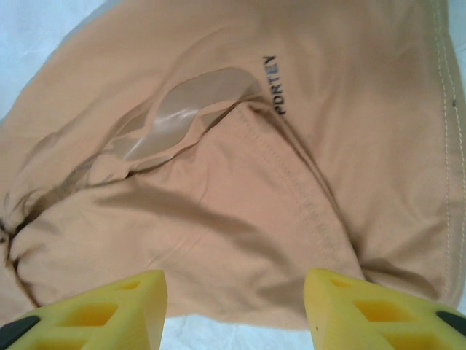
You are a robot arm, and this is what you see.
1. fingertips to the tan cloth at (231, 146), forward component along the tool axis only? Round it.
Roughly 10 cm.
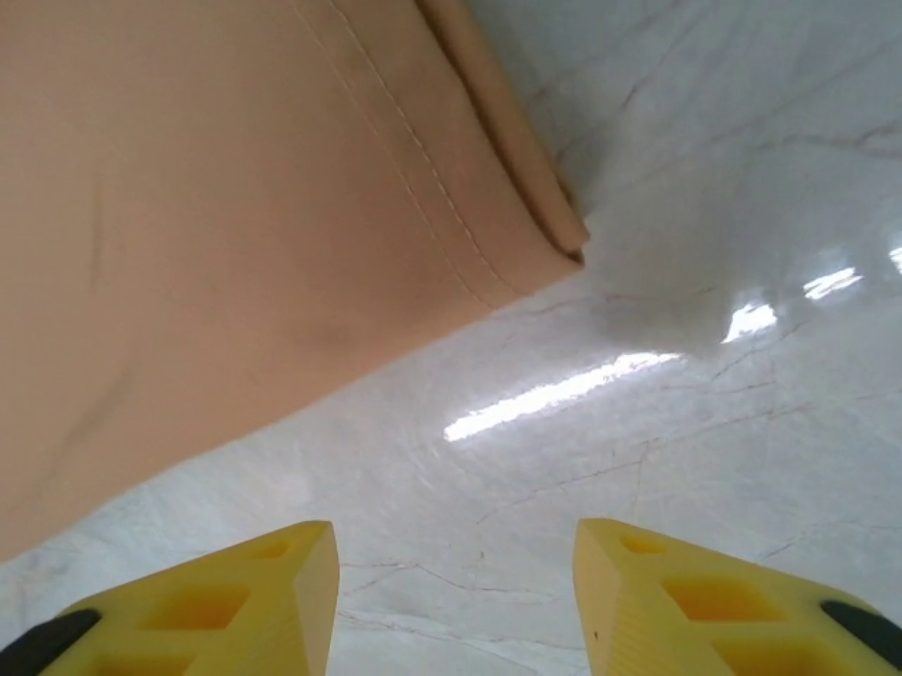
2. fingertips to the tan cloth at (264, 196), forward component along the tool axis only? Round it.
Roughly 5 cm.
